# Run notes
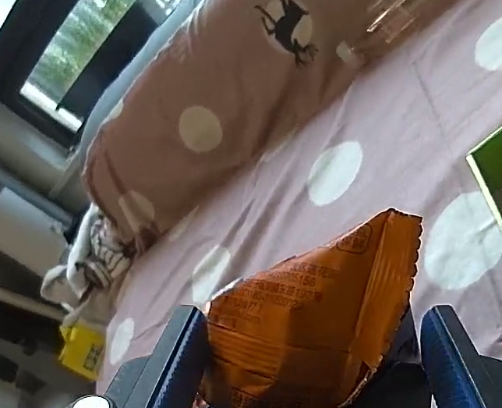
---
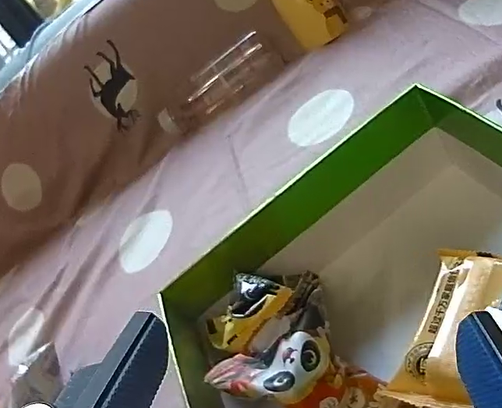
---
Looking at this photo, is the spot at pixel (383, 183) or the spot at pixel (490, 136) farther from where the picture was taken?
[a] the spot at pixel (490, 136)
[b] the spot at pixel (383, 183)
b
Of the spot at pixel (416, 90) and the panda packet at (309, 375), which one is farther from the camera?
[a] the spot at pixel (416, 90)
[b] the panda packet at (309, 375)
a
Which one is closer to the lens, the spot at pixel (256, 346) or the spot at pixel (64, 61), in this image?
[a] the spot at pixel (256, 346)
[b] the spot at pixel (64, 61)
a
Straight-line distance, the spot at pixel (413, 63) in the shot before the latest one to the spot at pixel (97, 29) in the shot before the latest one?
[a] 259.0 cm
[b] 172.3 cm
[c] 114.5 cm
c
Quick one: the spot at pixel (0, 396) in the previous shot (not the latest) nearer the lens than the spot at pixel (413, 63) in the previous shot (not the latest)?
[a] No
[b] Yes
a
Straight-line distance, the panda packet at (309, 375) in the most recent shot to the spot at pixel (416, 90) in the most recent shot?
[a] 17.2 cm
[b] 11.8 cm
a
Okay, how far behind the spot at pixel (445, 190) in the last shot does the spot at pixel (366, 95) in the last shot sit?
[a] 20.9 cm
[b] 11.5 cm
b
